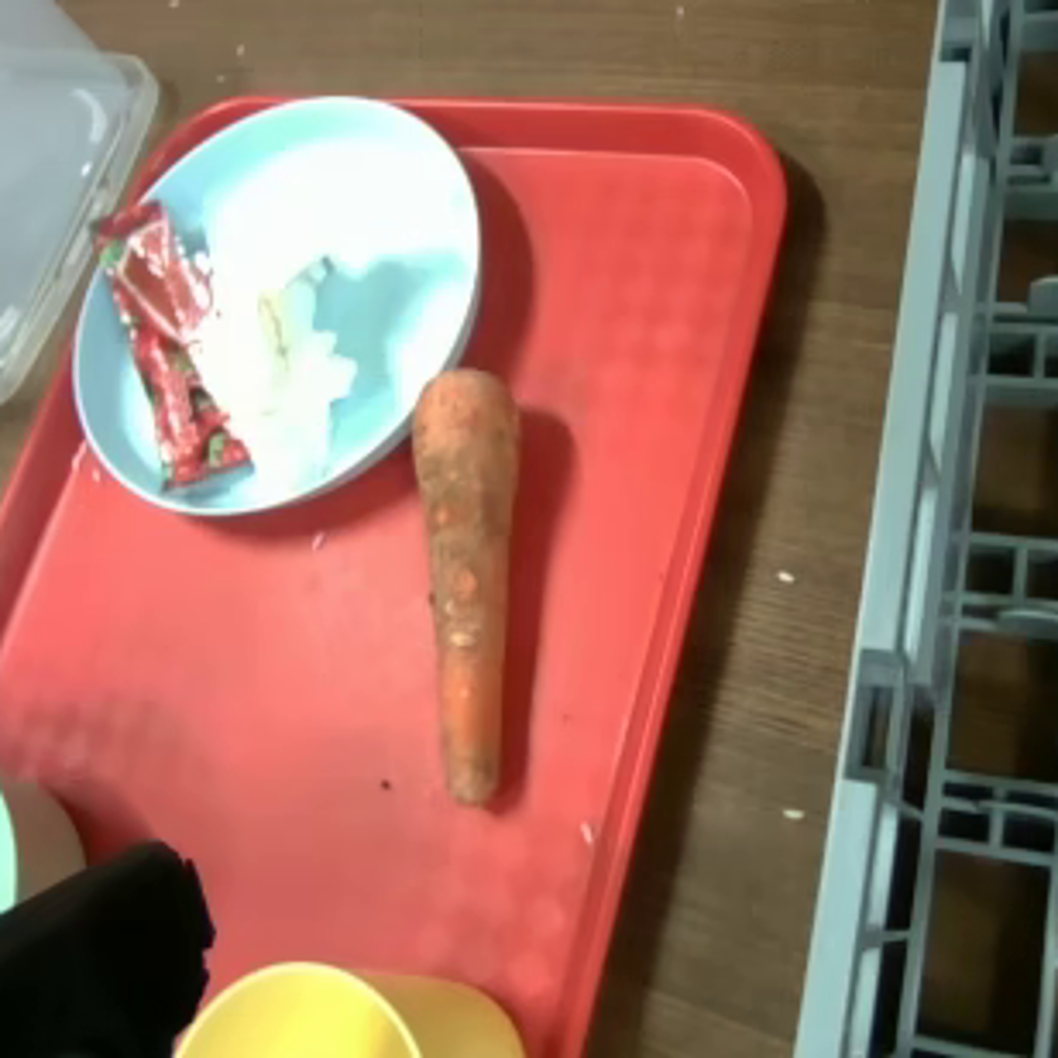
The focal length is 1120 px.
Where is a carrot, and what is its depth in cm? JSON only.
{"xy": [465, 410], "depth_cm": 37.6}
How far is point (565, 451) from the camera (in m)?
0.401
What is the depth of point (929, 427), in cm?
26.7
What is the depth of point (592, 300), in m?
0.419
